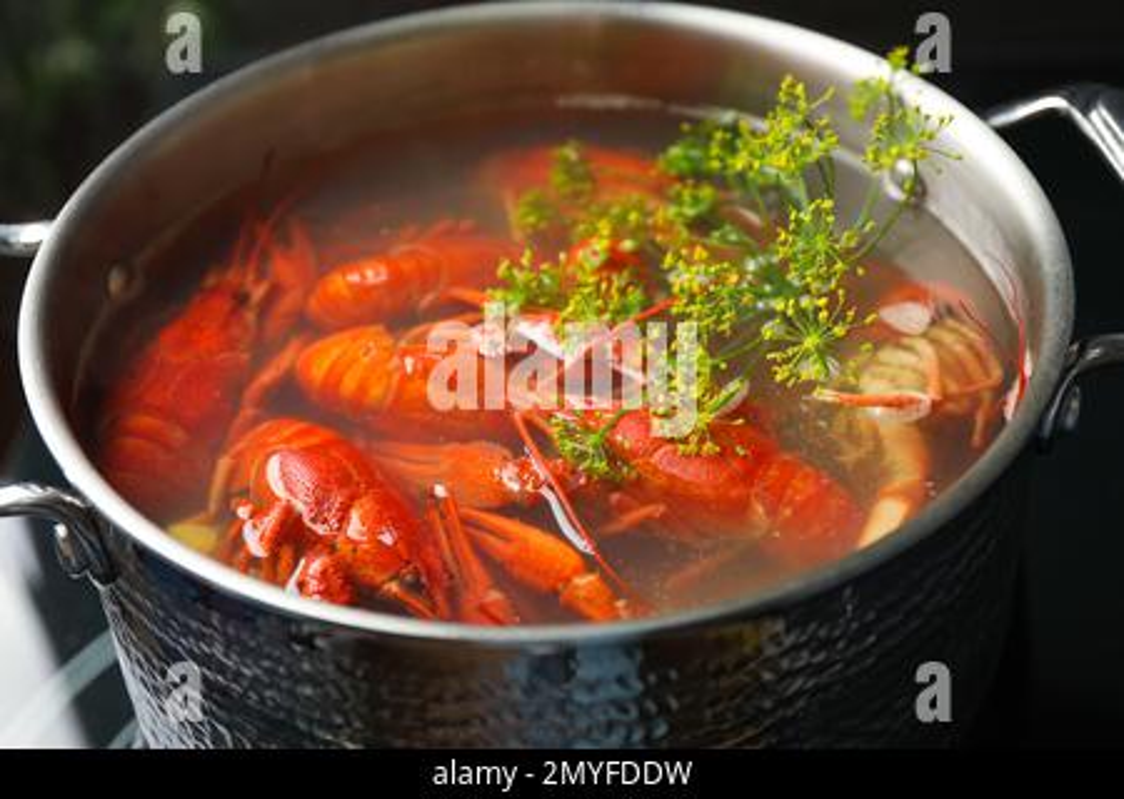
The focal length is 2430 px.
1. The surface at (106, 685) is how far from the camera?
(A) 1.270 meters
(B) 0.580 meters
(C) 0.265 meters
(B) 0.580 meters
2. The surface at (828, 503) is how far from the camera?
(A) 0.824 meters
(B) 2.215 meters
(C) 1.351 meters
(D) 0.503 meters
(D) 0.503 meters
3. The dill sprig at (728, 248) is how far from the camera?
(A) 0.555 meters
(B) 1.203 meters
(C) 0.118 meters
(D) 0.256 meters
(A) 0.555 meters
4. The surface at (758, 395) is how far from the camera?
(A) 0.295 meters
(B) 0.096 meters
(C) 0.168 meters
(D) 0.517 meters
(D) 0.517 meters
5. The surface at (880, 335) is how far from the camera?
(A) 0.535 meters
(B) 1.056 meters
(A) 0.535 meters
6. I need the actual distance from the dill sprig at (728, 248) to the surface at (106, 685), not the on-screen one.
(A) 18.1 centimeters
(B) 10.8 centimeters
(A) 18.1 centimeters
